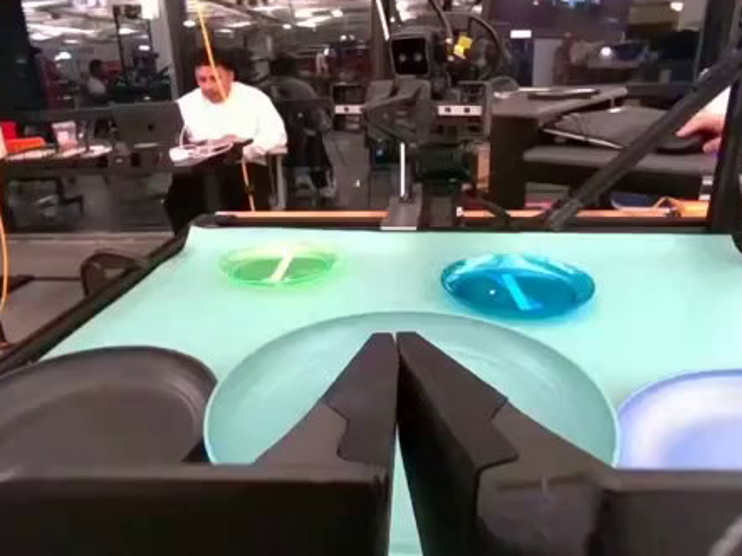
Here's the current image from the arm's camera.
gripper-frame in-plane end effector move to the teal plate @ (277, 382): Left by 63 mm; down by 194 mm.
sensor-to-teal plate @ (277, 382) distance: 450 mm.
